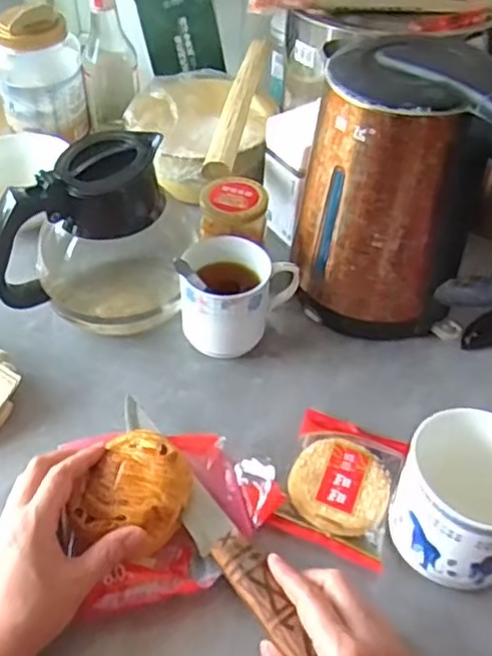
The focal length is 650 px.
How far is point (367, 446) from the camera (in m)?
0.50
